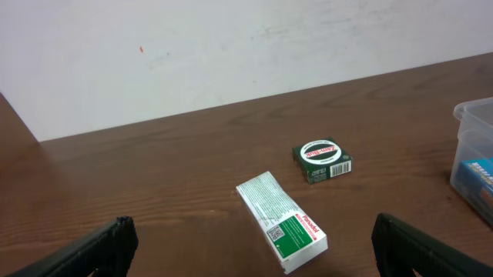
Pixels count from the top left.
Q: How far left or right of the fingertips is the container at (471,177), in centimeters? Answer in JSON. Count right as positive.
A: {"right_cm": 22.9}
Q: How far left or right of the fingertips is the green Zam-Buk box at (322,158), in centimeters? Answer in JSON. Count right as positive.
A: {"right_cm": 10.1}
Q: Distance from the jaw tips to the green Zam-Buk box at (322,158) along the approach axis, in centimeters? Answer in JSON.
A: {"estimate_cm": 22.2}
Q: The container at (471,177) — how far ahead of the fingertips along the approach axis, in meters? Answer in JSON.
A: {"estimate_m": 0.140}
